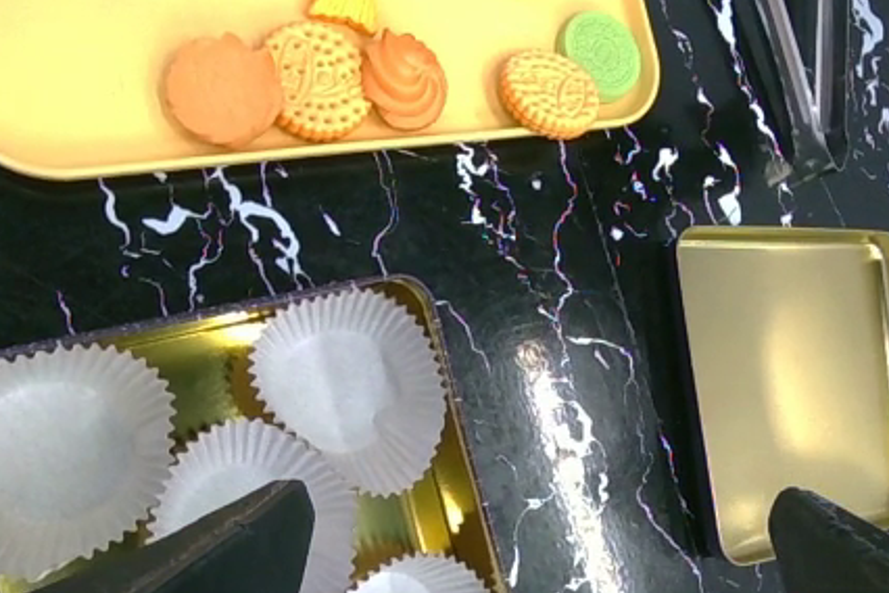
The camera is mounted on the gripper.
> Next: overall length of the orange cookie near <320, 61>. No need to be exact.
Estimated 0.05 m.
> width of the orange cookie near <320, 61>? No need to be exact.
I'd say 0.03 m.
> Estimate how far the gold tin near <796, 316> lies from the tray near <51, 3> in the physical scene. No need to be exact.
Straight line: 0.38 m.
